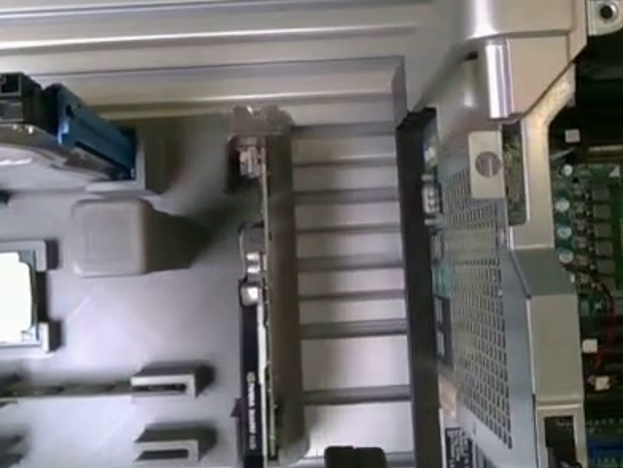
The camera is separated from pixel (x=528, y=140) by 22 cm.
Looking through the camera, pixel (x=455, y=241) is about 30 cm away.
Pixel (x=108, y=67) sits 38 cm from the camera.
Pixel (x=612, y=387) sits 35 cm from the camera.
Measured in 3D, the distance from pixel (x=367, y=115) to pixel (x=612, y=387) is 21 cm.
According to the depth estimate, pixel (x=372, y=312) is 38 cm from the camera.
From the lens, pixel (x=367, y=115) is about 38 cm away.
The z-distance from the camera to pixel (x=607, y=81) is 36 cm.
